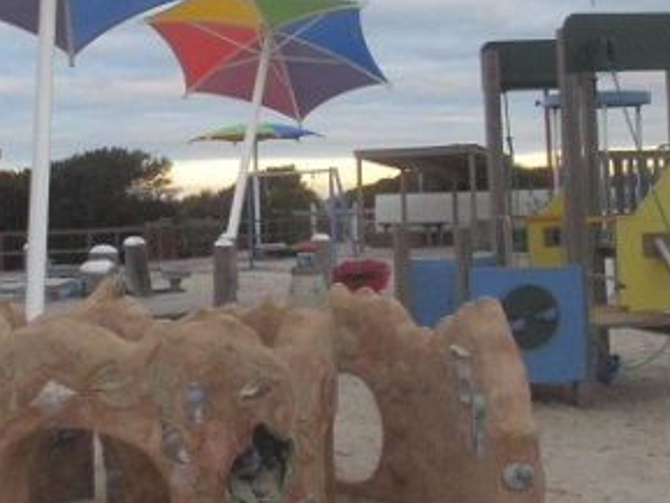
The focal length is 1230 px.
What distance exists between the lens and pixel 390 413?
6.43 metres

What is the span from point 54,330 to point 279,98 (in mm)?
18835

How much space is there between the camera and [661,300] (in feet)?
33.6

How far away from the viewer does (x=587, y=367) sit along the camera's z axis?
392 inches

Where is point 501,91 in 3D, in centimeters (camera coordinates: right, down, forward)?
(157, -152, 1181)

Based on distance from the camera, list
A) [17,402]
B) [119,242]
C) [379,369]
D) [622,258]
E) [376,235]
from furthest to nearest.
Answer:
[376,235] → [119,242] → [622,258] → [379,369] → [17,402]

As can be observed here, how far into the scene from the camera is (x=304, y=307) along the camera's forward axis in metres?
5.90

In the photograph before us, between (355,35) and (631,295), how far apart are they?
1158cm

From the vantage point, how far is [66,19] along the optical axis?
13.2m

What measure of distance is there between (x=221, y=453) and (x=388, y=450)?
1759 millimetres

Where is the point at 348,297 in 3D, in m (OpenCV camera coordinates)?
(0.07, 0.24, 6.49)

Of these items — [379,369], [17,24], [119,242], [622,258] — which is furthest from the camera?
[119,242]

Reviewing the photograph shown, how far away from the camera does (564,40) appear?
10494 mm

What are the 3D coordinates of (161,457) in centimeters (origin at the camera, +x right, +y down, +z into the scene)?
(-69, 82, 494)

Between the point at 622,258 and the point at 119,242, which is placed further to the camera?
the point at 119,242

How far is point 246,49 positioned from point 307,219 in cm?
1368

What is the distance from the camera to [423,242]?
115ft

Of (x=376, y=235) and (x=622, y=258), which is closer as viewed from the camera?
(x=622, y=258)

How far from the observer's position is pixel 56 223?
35855 mm

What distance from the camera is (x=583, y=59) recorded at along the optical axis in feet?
34.8

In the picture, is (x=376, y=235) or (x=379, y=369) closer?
(x=379, y=369)

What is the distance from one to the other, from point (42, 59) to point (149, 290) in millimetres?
7442

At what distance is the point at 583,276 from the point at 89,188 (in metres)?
28.2
